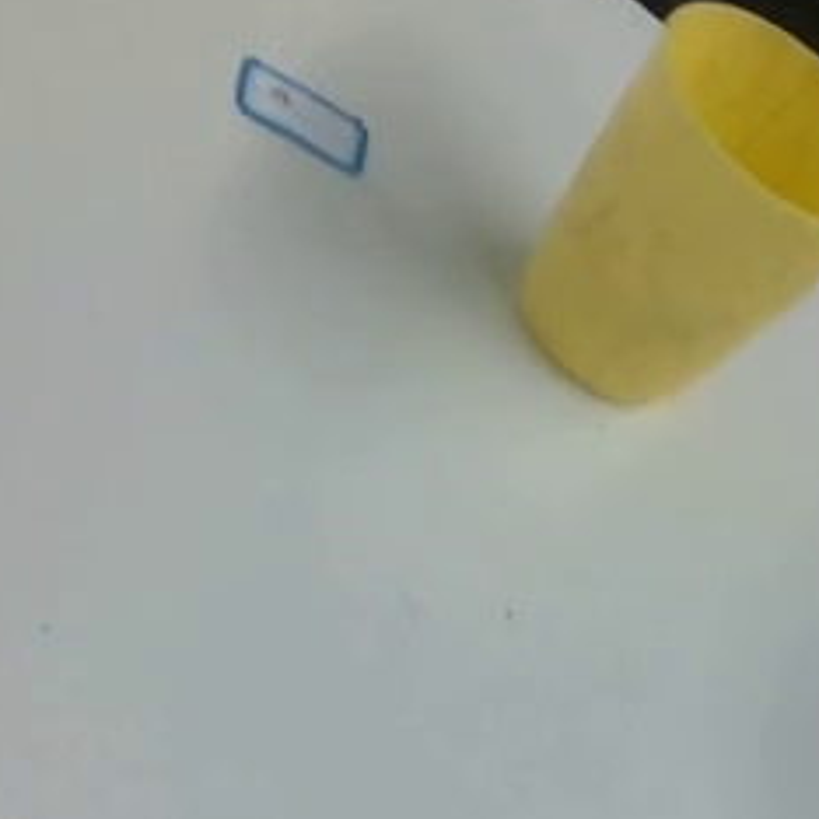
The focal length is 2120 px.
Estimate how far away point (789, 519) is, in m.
0.619
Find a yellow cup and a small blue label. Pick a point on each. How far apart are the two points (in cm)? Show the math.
Yellow cup: at (712, 208), depth ≈ 52.8 cm
Small blue label: at (299, 113), depth ≈ 59.5 cm
Difference across the image ≈ 11.6 cm
Depth difference = 59.5 − 52.8 = 6.7 cm
Distance = √(difference across the image² + depth difference²) = √(11.6² + 6.7²) = 13.4 cm
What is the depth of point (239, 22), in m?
0.608
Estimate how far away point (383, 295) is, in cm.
56.5
